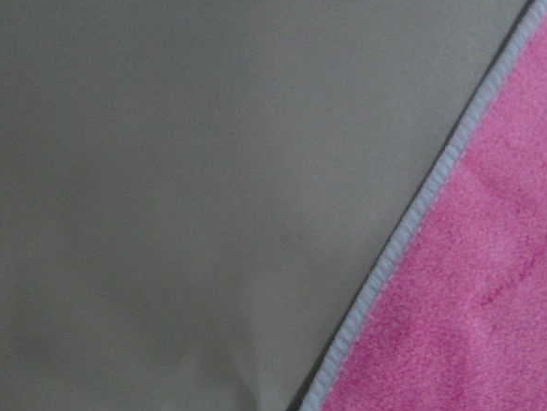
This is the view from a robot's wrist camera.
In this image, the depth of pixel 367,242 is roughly 0.166 metres.
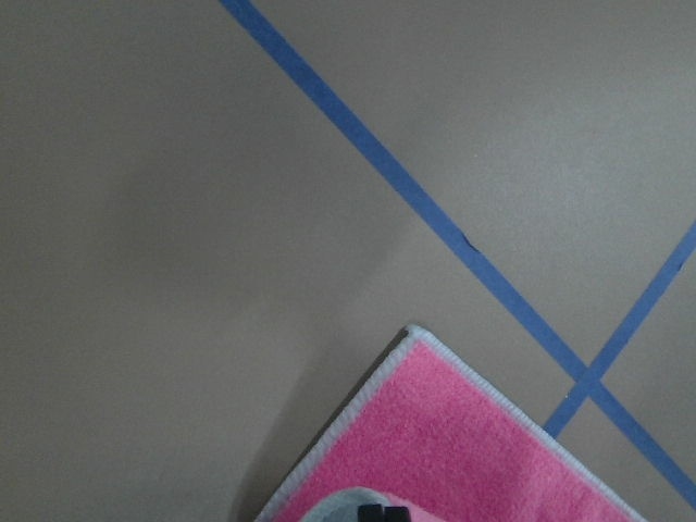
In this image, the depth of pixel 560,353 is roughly 0.255 metres.
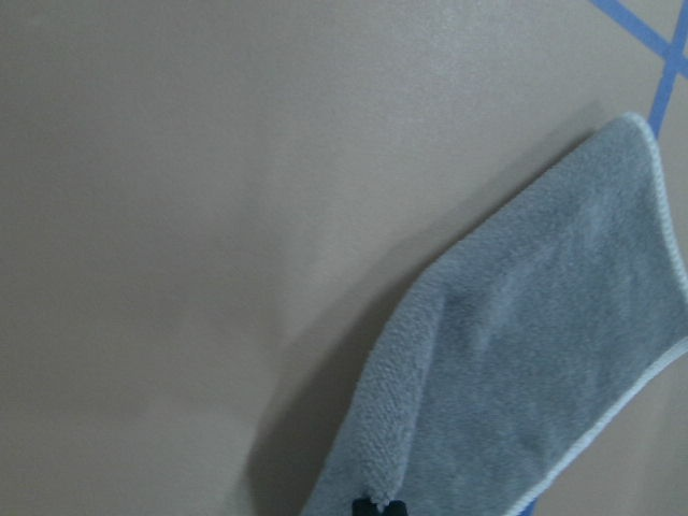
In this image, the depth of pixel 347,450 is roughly 0.175 metres.
